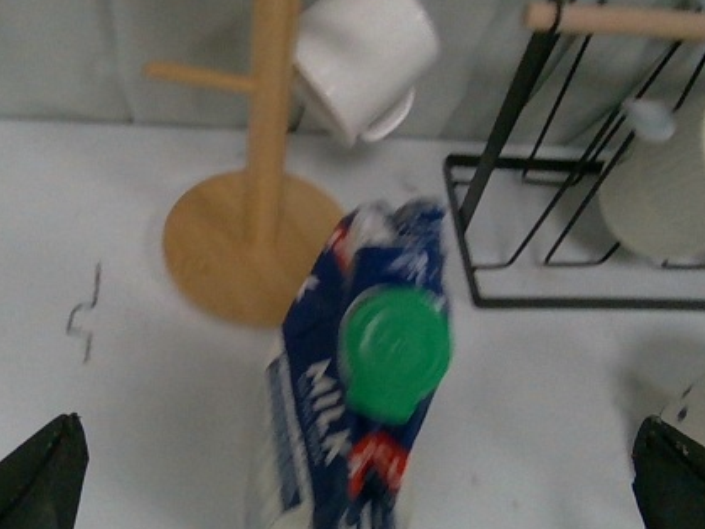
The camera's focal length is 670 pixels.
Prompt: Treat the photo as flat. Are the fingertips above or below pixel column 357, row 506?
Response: In the photo, the fingertips are above pixel column 357, row 506.

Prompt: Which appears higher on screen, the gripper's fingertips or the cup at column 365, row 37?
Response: The cup at column 365, row 37 is higher in the frame.

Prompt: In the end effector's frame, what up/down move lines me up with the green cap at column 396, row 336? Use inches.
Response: It's 1.4 in down in the gripper's frame.

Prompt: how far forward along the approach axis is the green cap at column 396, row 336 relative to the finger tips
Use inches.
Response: Something like 2.9 in.

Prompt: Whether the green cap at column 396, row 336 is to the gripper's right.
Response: Yes

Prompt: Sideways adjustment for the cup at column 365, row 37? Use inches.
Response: It's 1.2 in right.

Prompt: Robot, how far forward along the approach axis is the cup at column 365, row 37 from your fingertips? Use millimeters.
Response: Roughly 269 mm ahead of the tips.

